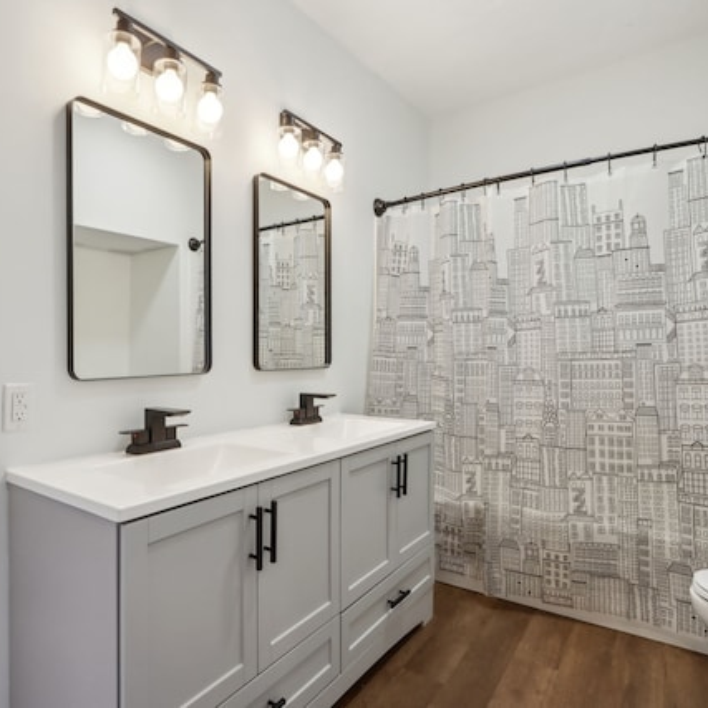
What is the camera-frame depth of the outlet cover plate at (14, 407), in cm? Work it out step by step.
Edges: (16, 383), (15, 432)
Actual span across the line of sight ≈ 12.9 cm
Span in the image = sqrt((16 - 15)^2 + (432 - 383)^2) = 49 px
Focal length ≈ 500 px
Distance from the camera = focal length * actual span / span in the image = 500 * 12.9 / 49 = 131.6 cm
